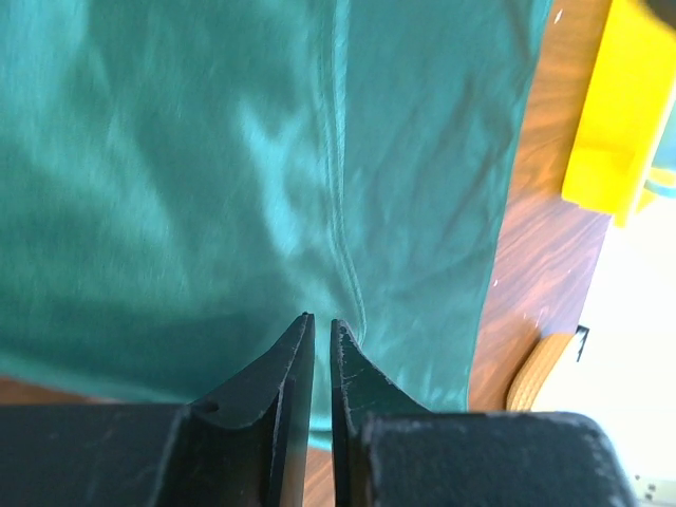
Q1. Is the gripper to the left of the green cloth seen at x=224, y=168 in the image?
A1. No

